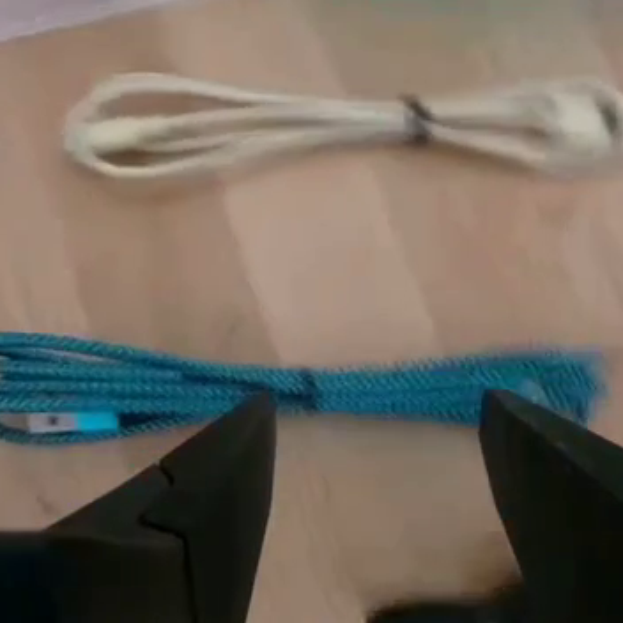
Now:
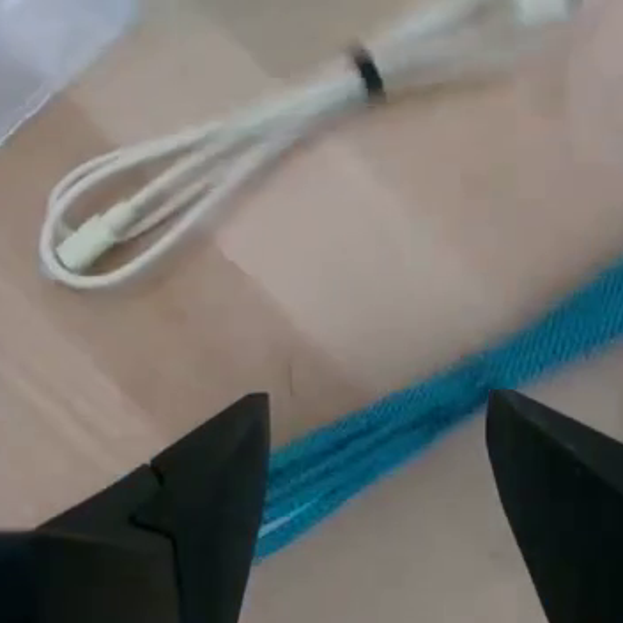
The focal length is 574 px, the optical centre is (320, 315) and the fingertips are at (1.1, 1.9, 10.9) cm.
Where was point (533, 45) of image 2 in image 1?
[565, 161]
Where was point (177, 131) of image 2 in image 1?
[238, 87]
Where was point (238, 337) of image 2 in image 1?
[201, 279]
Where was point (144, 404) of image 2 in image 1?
[86, 301]
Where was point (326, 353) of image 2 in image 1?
[273, 328]
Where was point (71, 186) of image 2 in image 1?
[123, 83]
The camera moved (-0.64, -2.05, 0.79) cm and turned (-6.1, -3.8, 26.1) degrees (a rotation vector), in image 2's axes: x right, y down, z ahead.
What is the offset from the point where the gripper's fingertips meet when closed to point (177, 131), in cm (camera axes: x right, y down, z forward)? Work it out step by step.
Match in image 1: (238, 87)
Lens distortion: small
With the camera's turn undone = (238, 87) rotated by (6.1, 3.8, -26.1) degrees = (164, 73)
Disparity in y = 73 - 131 = -58 px
Pixels from centre = 73 - 315 = -242 px
Depth = (focal length * move down - pixels from centre * move ahead) / disparity = (574 * (-2.05) - (-242) * 0.79) / (-58) = (-1176.7 - (-191.18)) / (-58) = -985.52 / (-58) = 17.0 cm
Right of the camera = (x - centre x) * depth / focal length = (177 - 320) * 17.0 / 574 = -4.2 cm
Down from the camera = (y - centre y) * depth / focal length = (131 - 315) * 17.0 / 574 = -5.4 cm
From the fingertips = (right, down, depth) - fingertips = (-4.2, -5.4, 17.0) - (1.1, 1.9, 10.9) = (-5.3, -7.3, 6.1) cm
Between the fingers? no
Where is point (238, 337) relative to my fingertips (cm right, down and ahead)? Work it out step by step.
Match in image 1: (201, 279)
Lens distortion: small
With the camera's turn undone = (201, 279) rotated by (6.1, 3.8, -26.1) degrees = (221, 268)
Disparity in y = 268 - 337 = -69 px
Pixels from centre = 268 - 315 = -47 px
Depth = (focal length * move down - pixels from centre * move ahead) / disparity = (574 * (-2.05) - (-47) * 0.79) / (-69) = (-1176.7 - (-37.13)) / (-69) = -1139.57 / (-69) = 16.5 cm
Right of the camera = (x - centre x) * depth / focal length = (238 - 320) * 16.5 / 574 = -2.4 cm
Down from the camera = (y - centre y) * depth / focal length = (337 - 315) * 16.5 / 574 = 0.6 cm
From the fingertips = (right, down, depth) - fingertips = (-2.4, 0.6, 16.5) - (1.1, 1.9, 10.9) = (-3.5, -1.3, 5.6) cm
Between the fingers? no
